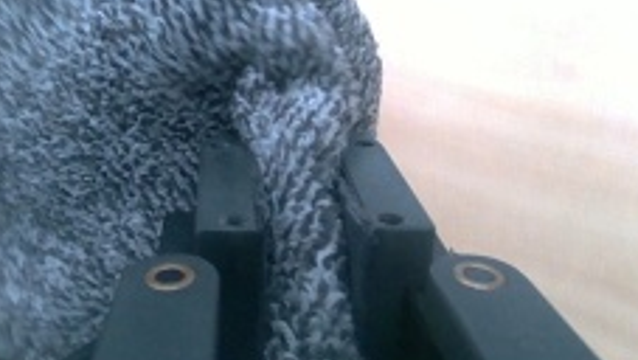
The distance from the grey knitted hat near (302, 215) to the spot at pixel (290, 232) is 3 mm.
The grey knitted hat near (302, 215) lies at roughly 87 mm from the camera.
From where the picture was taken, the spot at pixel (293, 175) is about 89 mm away.
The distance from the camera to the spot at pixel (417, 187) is 246 mm.
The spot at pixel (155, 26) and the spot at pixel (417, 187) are 164 mm apart.
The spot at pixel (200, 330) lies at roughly 62 mm from the camera.
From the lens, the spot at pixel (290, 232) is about 86 mm away.
